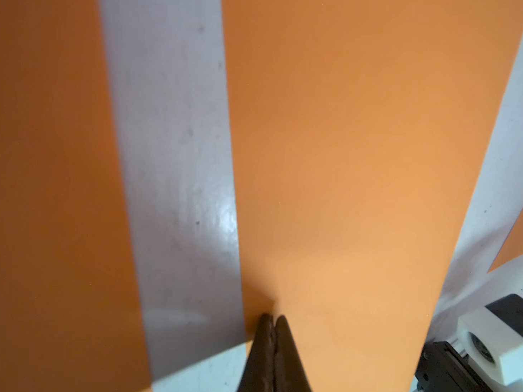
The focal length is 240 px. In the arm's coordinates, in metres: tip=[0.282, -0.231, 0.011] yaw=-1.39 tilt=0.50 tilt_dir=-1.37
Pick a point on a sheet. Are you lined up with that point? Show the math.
Sheet: at (334, 167)
Where the gripper would land: (270, 329)
Error right in the picture ≈ 0.023 m
Error up in the picture ≈ 0.060 m
Picture right, in the arm's axes = (cos(yaw), sin(yaw)) = (cos(-1.39), sin(-1.39)) = (0.180, -0.984)
Picture up, in the arm's axes = (-sin(yaw), cos(yaw)) = (0.984, 0.180)
Move = error right × picture right + error up × picture up = 0.023 × (0.180, -0.984) + 0.060 × (0.984, 0.180) = (0.063, -0.012) m
Target = tip + move = (0.282, -0.231) + (0.063, -0.012) = (0.345, -0.243) m
Distance to move = √(0.063² + (-0.012)²) = 0.064 m
Lined up (within 0.02 m)? 0.064 ≥ 0.02, so no
